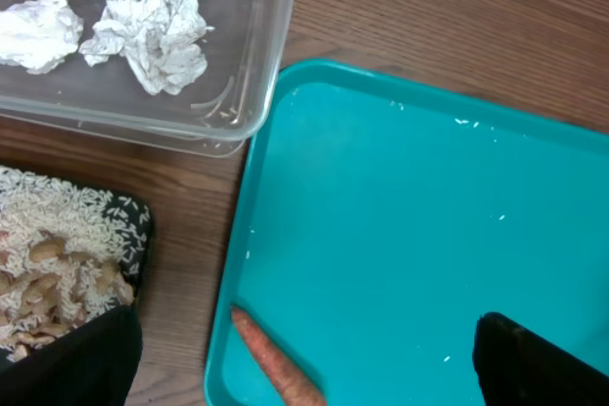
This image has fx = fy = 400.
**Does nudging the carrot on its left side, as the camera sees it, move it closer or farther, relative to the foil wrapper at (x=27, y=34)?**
farther

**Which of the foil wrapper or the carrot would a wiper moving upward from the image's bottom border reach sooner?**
the carrot

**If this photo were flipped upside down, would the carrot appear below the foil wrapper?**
no

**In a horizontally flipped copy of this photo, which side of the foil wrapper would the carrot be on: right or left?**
left

